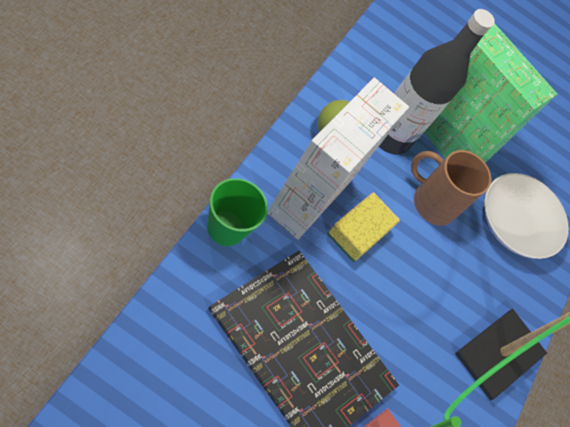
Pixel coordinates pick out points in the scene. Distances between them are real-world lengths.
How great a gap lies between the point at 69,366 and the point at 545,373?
1.285 metres

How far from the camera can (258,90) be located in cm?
226.7

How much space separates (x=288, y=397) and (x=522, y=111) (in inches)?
20.98

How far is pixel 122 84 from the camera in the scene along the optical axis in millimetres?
2134

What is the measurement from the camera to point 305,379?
1.031 m

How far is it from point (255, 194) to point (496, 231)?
0.428 meters

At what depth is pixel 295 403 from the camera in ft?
3.320

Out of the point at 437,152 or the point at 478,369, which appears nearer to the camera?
the point at 478,369

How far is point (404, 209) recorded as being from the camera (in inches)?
47.96

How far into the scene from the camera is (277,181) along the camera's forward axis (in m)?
1.170

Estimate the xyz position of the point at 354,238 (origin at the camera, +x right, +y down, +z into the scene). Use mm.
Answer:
(101, 37, 1121)

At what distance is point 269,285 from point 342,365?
0.150 meters

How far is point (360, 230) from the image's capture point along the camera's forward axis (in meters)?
1.130

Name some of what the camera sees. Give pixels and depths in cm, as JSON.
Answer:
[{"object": "box", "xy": [336, 157], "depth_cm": 96.0}, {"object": "book", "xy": [303, 346], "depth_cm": 105.1}]

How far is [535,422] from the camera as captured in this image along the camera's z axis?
2054 millimetres

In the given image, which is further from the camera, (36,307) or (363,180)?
(36,307)

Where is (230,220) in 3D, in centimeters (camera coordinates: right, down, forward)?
(-8.0, 1.0, 111.2)

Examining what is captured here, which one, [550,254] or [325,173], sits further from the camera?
[550,254]
